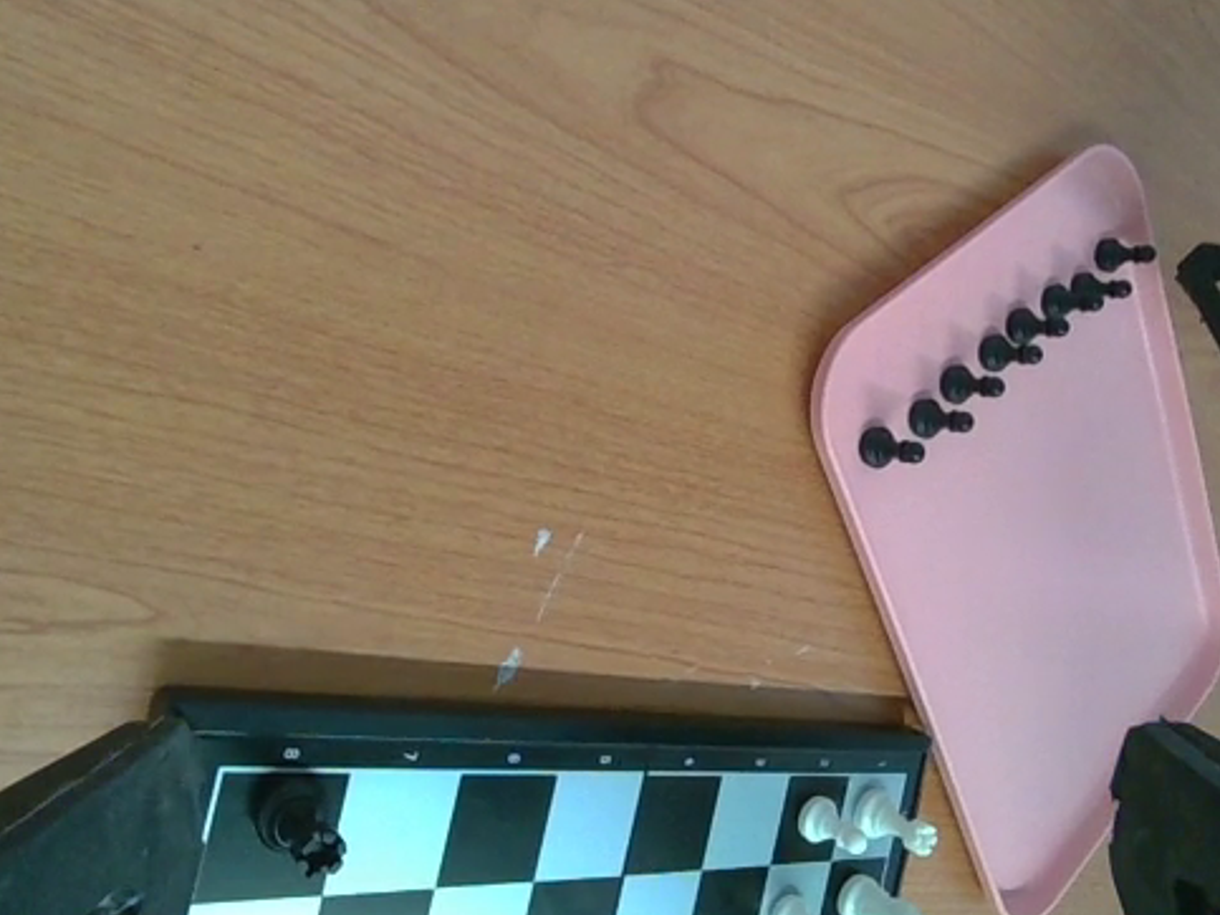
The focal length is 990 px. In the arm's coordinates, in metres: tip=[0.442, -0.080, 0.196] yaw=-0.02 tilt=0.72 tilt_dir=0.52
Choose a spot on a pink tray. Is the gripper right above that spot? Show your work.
Pink tray: at (1044, 562)
Where the gripper would land: (212, 518)
Error right in the picture ≈ 0.350 m
Error up in the picture ≈ -0.057 m
Picture right, in the arm's axes = (cos(yaw), sin(yaw)) = (cos(-0.02), sin(-0.02)) = (1.000, -0.020)
Picture up, in the arm's axes = (-sin(yaw), cos(yaw)) = (0.020, 1.000)
Move = error right × picture right + error up × picture up = 0.350 × (1.000, -0.020) + (-0.057) × (0.020, 1.000) = (0.349, -0.064) m
New position = tip + move = (0.442, -0.080) + (0.349, -0.064) = (0.791, -0.144) m
Distance to move = √(0.349² + (-0.064)²) = 0.355 m
Lined up (within 0.02 m)? 0.355 ≥ 0.02, so no
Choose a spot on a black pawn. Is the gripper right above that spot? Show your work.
Black pawn: at (1110, 256)
Where the gripper would land: (212, 518)
Error right in the picture ≈ 0.377 m
Error up in the picture ≈ 0.081 m
Picture right, in the arm's axes = (cos(yaw), sin(yaw)) = (cos(-0.02), sin(-0.02)) = (1.000, -0.020)
Picture up, in the arm's axes = (-sin(yaw), cos(yaw)) = (0.020, 1.000)
Move = error right × picture right + error up × picture up = 0.377 × (1.000, -0.020) + 0.081 × (0.020, 1.000) = (0.379, 0.073) m
New position = tip + move = (0.442, -0.080) + (0.379, 0.073) = (0.821, -0.007) m
Distance to move = √(0.379² + 0.073²) = 0.386 m
Lined up (within 0.02 m)? 0.386 ≥ 0.02, so no
